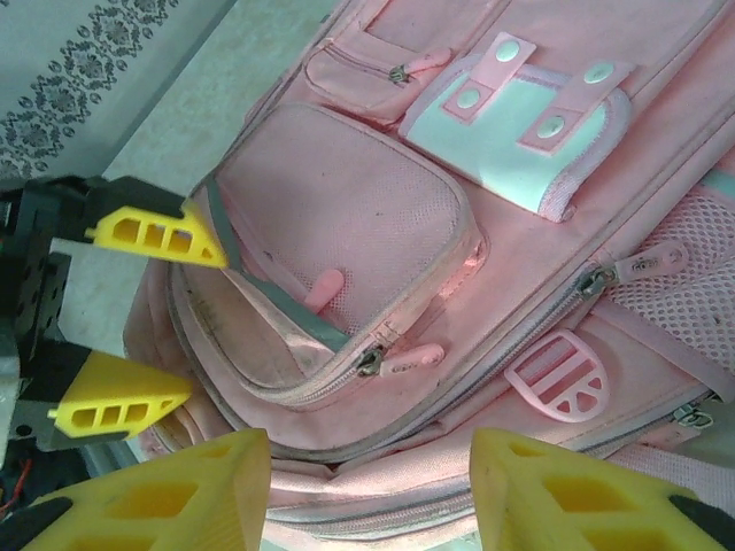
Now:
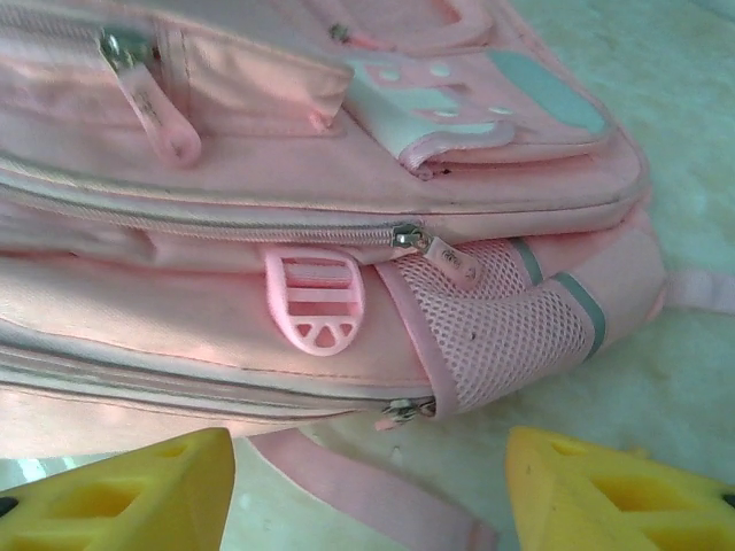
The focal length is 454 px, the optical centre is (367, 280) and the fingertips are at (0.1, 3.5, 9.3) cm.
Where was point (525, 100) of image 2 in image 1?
[605, 3]
